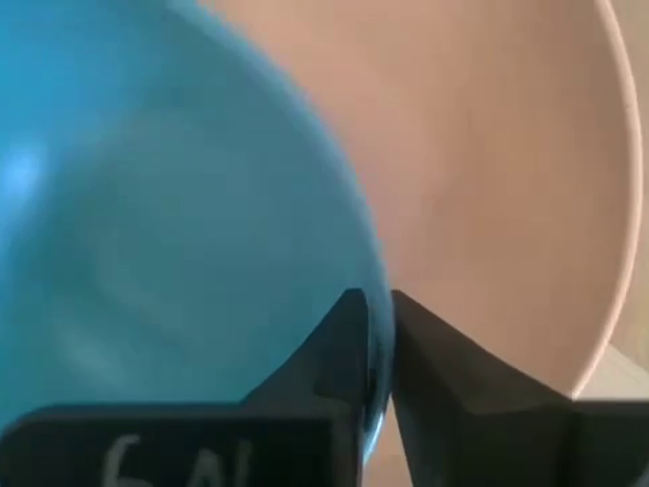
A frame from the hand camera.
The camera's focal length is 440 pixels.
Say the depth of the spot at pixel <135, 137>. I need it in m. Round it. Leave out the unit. 0.14
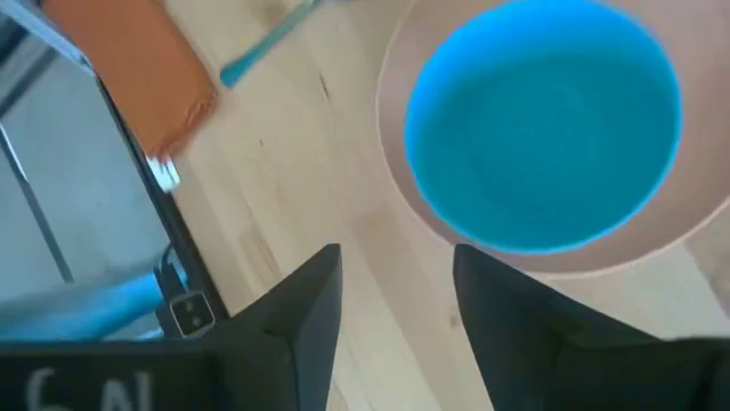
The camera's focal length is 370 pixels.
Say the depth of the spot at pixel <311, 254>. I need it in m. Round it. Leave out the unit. 0.38
